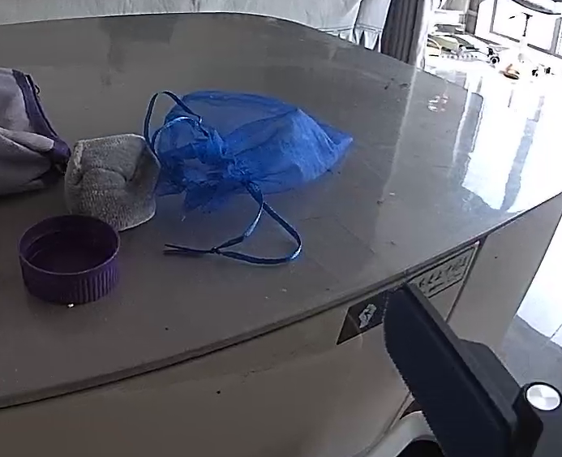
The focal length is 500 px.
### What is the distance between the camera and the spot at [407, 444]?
Relative to the camera, the spot at [407, 444] sits at a depth of 31.7 cm.

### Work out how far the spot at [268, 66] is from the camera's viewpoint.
The spot at [268, 66] is at a depth of 56.9 cm.

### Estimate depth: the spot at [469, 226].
The spot at [469, 226] sits 31.2 cm from the camera.

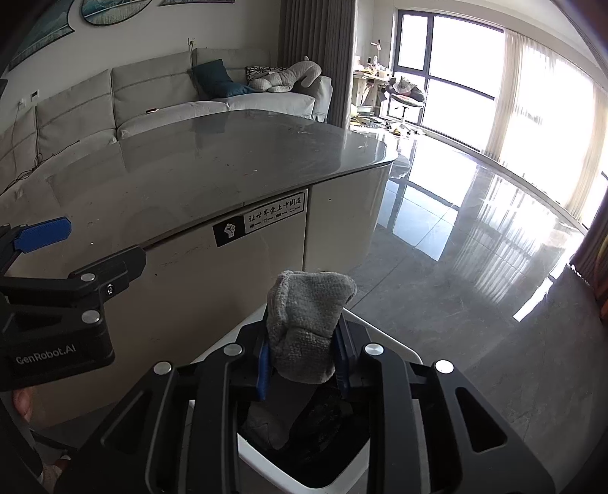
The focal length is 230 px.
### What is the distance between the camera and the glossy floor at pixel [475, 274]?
Relative to the camera, the glossy floor at pixel [475, 274] sits at a depth of 75.6 cm.

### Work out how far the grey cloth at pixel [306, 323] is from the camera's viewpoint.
The grey cloth at pixel [306, 323] is at a depth of 9.5 cm.

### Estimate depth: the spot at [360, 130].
The spot at [360, 130] sits 255.4 cm from the camera.

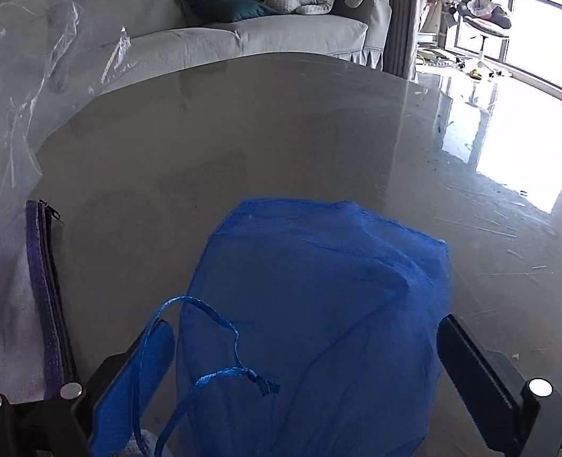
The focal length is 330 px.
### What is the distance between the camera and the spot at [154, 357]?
Relative to the camera, the spot at [154, 357] sits at a depth of 9.3 cm.

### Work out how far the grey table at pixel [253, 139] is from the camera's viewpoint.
The grey table at pixel [253, 139] is at a depth of 29.5 cm.

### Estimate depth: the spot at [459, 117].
The spot at [459, 117] sits 34.5 cm from the camera.

